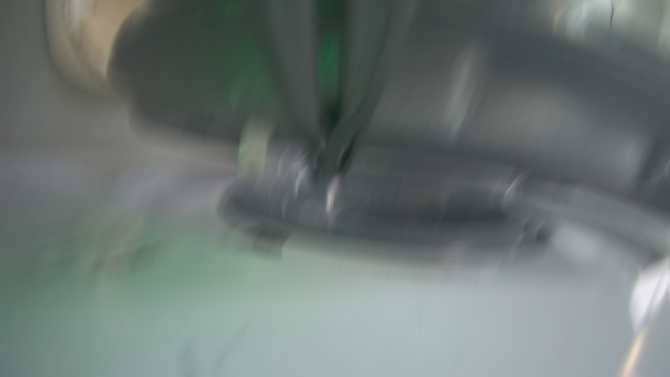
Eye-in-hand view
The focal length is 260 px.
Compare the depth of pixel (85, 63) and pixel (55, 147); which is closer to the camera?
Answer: pixel (85, 63)
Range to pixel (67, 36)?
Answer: 11.4 inches
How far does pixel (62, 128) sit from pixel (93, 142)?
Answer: 1.7 inches
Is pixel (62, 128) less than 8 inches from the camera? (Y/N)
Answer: N
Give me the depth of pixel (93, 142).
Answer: 16.4 inches
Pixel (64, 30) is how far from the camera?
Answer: 11.5 inches
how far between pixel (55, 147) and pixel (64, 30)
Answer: 7.3 inches
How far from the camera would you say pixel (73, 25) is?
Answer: 10.6 inches
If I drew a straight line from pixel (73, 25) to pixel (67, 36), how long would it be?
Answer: 1.5 inches
